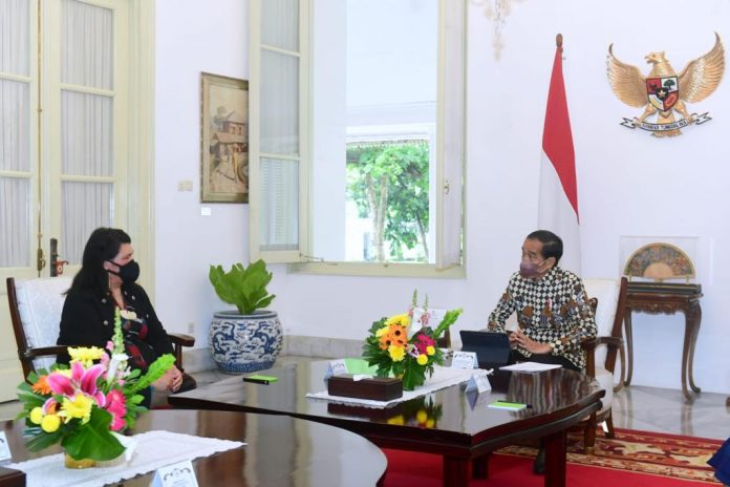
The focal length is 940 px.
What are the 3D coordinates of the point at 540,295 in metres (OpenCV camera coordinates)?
(0.90, 0.27, 4.80)

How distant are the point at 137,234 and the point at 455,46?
2.84m

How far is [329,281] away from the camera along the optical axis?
8.21 m

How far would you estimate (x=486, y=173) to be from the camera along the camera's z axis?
7.43 metres

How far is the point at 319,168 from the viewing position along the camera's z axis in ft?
29.1

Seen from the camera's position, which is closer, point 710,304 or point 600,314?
point 600,314

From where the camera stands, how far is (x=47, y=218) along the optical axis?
6.25 meters

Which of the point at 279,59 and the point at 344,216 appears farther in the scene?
the point at 344,216

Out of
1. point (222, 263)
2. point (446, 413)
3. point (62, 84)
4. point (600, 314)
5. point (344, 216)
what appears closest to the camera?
point (446, 413)

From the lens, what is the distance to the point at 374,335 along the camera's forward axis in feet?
11.8

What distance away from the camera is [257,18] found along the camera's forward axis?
7.60 meters

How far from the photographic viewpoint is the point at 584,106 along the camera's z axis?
7.06 meters

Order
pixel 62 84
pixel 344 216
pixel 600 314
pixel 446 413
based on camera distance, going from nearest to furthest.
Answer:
1. pixel 446 413
2. pixel 600 314
3. pixel 62 84
4. pixel 344 216

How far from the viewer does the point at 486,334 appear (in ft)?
14.1

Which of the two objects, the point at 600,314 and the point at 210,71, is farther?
the point at 210,71

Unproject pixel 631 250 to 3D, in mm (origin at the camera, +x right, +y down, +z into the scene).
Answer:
(1957, 50, 6855)

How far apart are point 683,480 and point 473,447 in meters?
1.74

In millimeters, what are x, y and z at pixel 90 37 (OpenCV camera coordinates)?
(-1935, -1454, 6598)

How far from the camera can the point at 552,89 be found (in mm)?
6910

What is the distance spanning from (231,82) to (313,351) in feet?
7.95

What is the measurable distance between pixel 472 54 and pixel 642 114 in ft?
4.73

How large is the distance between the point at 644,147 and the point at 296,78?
302cm

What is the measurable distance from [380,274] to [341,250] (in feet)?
6.56
